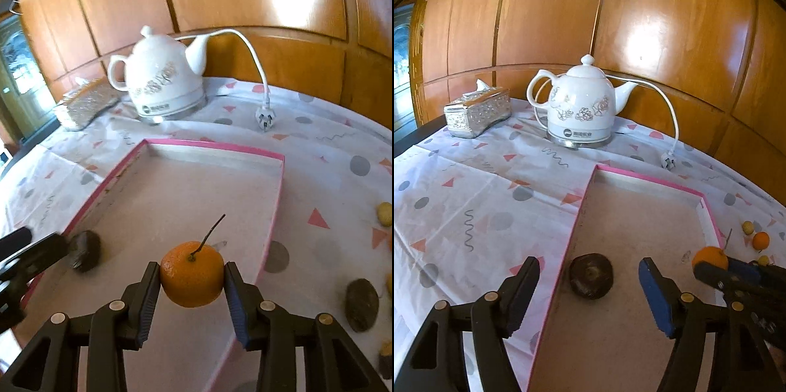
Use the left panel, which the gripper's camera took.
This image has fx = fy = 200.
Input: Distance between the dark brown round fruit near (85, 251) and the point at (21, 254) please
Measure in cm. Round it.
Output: 8 centimetres
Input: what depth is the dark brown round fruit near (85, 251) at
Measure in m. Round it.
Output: 0.16 metres
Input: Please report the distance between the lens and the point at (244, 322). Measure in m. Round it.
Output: 0.07 metres
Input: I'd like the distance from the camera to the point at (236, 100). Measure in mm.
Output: 374 millimetres
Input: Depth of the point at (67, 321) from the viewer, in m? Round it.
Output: 0.06 metres
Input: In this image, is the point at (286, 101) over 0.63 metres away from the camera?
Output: No
